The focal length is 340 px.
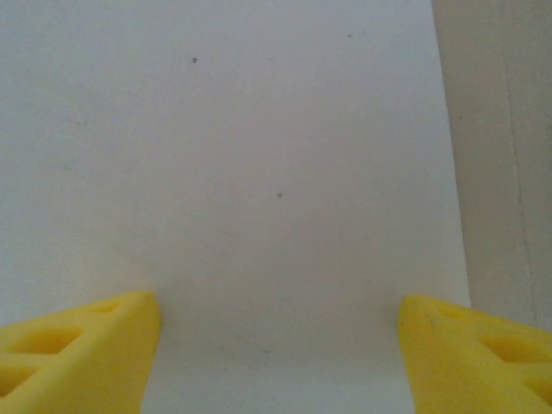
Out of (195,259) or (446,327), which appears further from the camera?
(195,259)

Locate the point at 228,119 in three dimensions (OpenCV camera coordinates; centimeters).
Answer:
(-1.2, -2.2, 8.7)

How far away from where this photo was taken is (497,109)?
0.289 feet

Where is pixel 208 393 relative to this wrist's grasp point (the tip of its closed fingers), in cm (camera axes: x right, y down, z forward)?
(-2.0, 2.4, 0.0)

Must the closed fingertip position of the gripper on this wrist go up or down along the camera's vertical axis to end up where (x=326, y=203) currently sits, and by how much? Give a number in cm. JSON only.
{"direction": "up", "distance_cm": 3.0}

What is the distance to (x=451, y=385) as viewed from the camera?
0.067 m

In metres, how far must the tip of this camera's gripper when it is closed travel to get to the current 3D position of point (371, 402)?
0.038

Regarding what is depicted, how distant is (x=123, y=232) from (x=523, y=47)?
0.380ft

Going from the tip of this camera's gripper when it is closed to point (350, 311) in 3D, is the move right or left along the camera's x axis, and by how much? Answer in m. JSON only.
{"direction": "right", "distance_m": 0.020}

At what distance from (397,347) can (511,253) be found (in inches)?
1.59

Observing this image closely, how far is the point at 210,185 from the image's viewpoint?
8.9 centimetres

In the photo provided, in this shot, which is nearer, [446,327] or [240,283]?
[446,327]

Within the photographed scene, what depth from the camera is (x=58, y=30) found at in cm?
8.5

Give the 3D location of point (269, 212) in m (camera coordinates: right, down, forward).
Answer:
(-0.001, 0.002, 0.090)

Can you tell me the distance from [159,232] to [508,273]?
0.308 feet

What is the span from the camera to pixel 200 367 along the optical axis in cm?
9.5

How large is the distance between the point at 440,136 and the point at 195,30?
0.068 meters

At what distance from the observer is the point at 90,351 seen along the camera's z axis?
63mm

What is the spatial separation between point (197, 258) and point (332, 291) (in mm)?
38

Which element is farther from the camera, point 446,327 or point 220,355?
point 220,355

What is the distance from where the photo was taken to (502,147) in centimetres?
8.9

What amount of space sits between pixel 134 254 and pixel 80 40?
57 millimetres

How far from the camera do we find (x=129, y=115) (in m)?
0.087

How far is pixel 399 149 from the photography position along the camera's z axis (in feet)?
0.290

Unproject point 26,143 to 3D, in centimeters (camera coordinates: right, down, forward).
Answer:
(-6.5, -1.6, 8.8)
